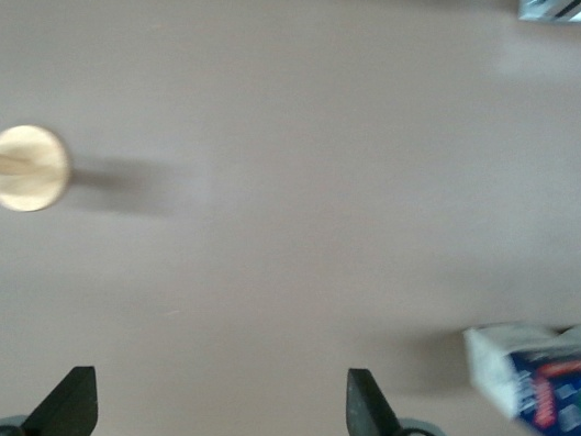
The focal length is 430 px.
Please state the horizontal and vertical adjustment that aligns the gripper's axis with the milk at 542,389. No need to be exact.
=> Right by 283 mm, then down by 102 mm
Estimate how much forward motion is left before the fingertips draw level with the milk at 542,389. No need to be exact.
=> About 220 mm
